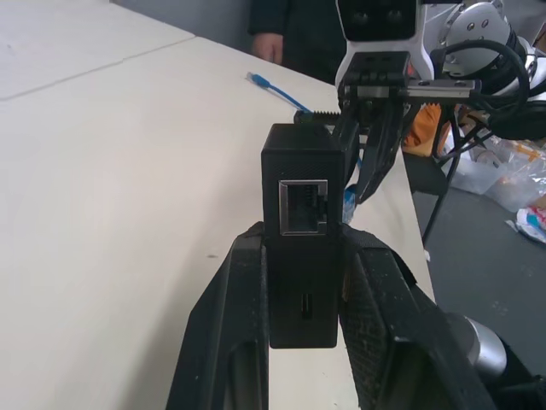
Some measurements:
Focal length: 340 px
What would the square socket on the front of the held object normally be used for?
Plugging in a network cable
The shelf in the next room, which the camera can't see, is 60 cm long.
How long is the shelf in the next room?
The shelf in the next room is 60 cm long.
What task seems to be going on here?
Two robot arms seem to be working together to plug a blue cable into a small device.
is the port at column 304, row 207 further away than 20 centimetres from cam
Write 1 for yes and 0 for no.
0
Could you tell me how far apart the port at column 304, row 207 and the spot at pixel column 274, row 323 really are? Roughly is fine. Don't use digits.
three centimetres
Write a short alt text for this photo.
A robot gripper holds up a black device over a pale tabletop while another robot arm reaches in from behind.
